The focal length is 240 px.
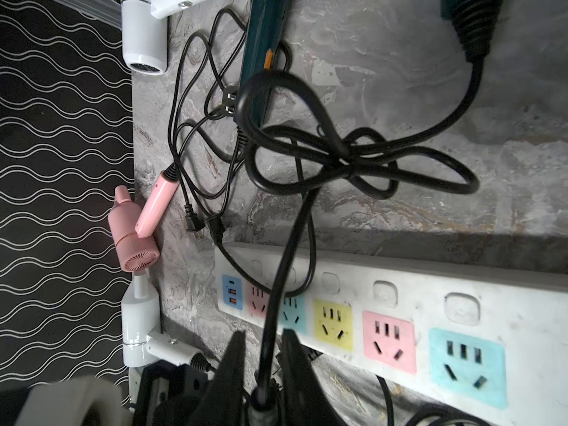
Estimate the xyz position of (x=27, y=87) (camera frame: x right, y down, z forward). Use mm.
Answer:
(-471, -214, 395)

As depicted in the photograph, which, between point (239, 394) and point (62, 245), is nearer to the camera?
point (239, 394)

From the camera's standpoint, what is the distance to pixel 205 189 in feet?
1.126

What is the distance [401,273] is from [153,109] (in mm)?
465

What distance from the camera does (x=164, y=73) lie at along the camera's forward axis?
395 millimetres

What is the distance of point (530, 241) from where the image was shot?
15.3cm

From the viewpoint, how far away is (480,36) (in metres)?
0.149

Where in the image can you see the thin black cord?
(295, 228)

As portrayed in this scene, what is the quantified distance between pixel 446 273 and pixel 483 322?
0.029 metres

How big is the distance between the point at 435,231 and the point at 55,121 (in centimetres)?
63.4

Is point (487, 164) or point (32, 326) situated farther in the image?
point (32, 326)

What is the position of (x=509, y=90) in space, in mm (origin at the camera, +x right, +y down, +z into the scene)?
(135, -69, 154)

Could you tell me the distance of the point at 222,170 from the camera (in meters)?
0.317

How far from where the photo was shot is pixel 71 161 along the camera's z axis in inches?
17.77

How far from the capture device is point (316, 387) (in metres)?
0.063

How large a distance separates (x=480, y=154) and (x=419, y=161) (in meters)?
0.033

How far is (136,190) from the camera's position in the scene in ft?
1.622
